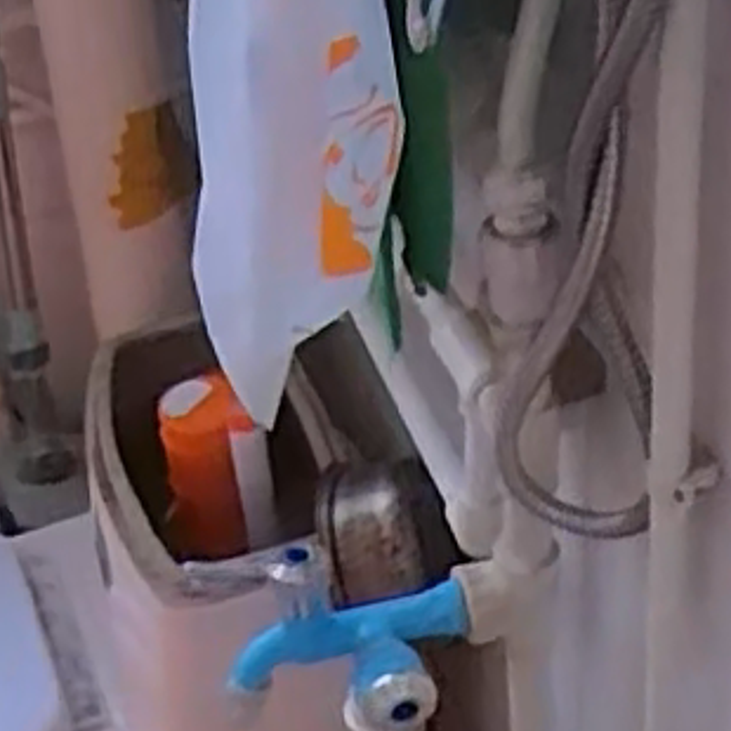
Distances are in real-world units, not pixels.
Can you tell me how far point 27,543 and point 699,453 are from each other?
0.862m

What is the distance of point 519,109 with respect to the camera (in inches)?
23.29

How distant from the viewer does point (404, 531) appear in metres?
0.958

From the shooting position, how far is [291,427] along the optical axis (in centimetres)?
102.4

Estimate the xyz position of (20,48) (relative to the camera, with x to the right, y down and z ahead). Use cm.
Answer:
(-34.6, -31.6, 128.9)

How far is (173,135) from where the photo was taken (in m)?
1.236

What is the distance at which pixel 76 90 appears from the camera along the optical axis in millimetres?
1488

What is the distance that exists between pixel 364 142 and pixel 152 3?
0.975m

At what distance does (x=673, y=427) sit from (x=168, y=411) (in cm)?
58.4

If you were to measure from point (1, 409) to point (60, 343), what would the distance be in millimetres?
131

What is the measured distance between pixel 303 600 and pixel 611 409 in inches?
7.72

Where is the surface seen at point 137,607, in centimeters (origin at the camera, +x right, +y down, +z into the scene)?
(-18.0, 18.9, 106.5)

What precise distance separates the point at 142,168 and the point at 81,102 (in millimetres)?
287

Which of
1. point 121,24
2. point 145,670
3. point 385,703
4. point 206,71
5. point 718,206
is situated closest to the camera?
point 206,71

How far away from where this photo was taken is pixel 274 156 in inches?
20.04

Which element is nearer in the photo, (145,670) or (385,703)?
(385,703)

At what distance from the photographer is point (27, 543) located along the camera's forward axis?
1.308 meters

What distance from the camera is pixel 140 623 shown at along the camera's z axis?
1064mm

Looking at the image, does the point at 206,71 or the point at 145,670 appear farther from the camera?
the point at 145,670

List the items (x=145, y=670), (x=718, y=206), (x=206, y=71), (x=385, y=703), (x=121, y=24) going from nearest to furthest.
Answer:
(x=206, y=71) → (x=718, y=206) → (x=385, y=703) → (x=145, y=670) → (x=121, y=24)

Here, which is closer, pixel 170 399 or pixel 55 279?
pixel 170 399

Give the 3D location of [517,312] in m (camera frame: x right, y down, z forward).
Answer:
(0.073, -0.026, 0.643)

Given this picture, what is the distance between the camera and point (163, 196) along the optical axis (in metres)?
1.275
